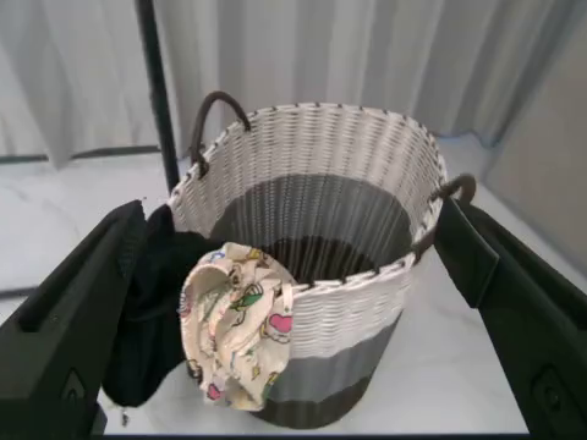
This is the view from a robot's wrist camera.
**Does the gap between the lens and the point at (109,119) exceed 80 cm?**
Yes.

**Depth to the point at (427,311), please.**
94.7 cm.

**So which is further, the point at (175,351) or the point at (250,131)?**
The point at (250,131).

**Determine the distance from the point at (550,234) to the point at (398,93).**
63.9 cm.

**What's the distance to the point at (16,249) from the camera position?**
96.1 cm.

**The point at (550,234) — depth?**
113.9 cm.

**For this image, determine the depth of the point at (398,93).**
138.8 cm.

**How far off is the point at (16,249) from the point at (250,131)?**
75.1 cm.

